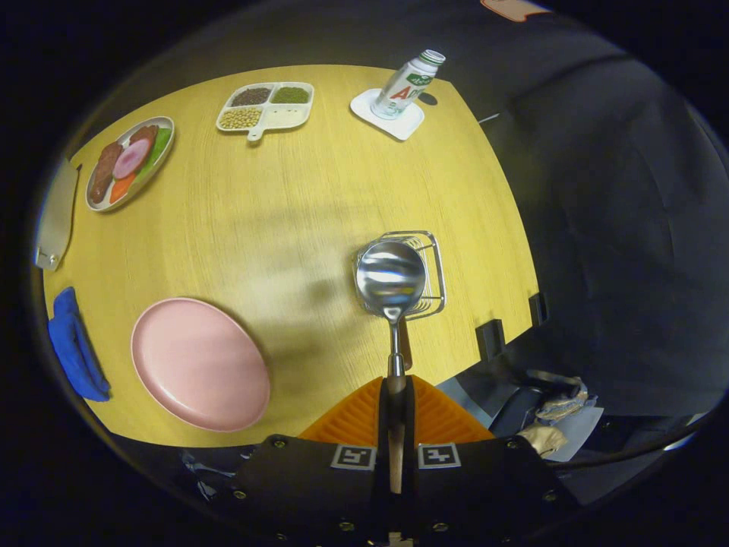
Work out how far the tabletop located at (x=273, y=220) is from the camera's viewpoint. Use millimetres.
Approx. 312 mm
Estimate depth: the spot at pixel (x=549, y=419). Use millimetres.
Approx. 710 mm
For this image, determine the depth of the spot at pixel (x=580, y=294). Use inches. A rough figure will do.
Approx. 24 in
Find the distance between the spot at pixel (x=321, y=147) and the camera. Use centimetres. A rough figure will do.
Approx. 35 cm
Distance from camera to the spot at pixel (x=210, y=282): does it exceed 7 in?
Yes
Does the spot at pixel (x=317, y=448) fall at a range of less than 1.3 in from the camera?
No
